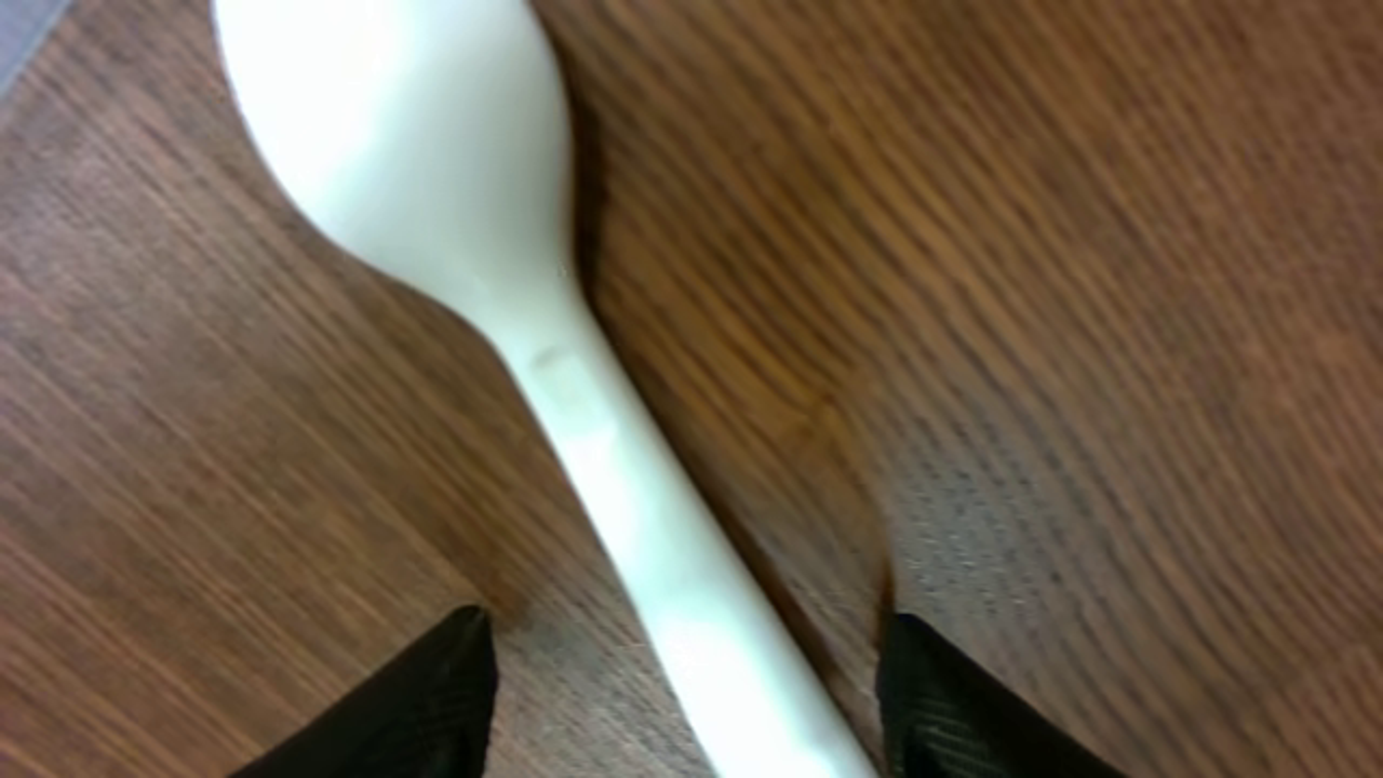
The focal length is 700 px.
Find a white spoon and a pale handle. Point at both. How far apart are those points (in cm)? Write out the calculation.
White spoon: pixel (396, 89), depth ≈ 7.6 cm
Pale handle: pixel (770, 727), depth ≈ 9.8 cm
Offset in the image plane ≈ 9.1 cm
Depth offset = 9.8 - 7.6 = 2.2 cm
Distance = √(offset in the image plane² + depth offset²) = √(9.1² + 2.2²) = 9.4 cm
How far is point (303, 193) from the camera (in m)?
0.078
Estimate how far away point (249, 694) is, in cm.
10.6
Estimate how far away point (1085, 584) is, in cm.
9.8
